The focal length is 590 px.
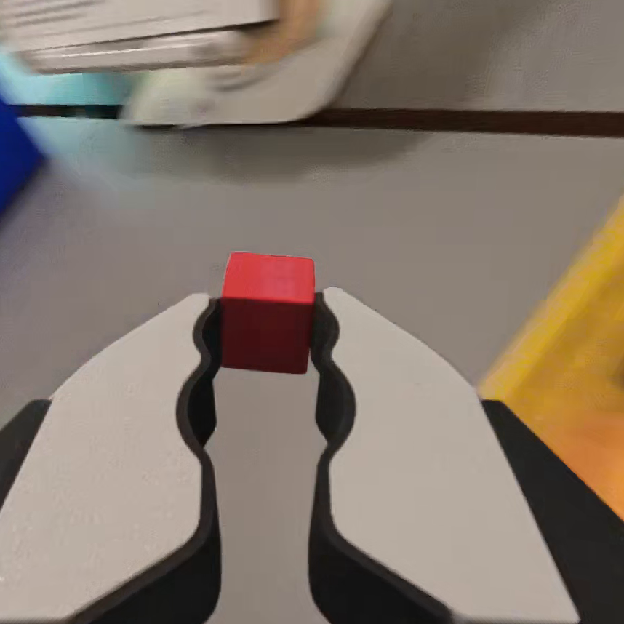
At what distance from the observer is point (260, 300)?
12.4cm

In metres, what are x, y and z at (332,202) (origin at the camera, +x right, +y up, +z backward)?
(0.010, 0.075, -0.411)

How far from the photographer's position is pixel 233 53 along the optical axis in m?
0.382

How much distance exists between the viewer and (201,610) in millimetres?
74

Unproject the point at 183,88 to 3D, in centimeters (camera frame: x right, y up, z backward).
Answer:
(-12.9, 21.5, -56.6)

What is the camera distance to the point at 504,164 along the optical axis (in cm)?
37.7

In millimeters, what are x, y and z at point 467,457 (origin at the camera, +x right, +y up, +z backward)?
(21, -21, -85)

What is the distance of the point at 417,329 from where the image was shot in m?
0.331

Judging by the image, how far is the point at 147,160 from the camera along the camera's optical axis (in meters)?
0.528

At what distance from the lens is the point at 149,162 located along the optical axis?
1.721 feet

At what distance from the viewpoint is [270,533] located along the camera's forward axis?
29.3cm

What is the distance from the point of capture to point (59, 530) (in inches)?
2.73
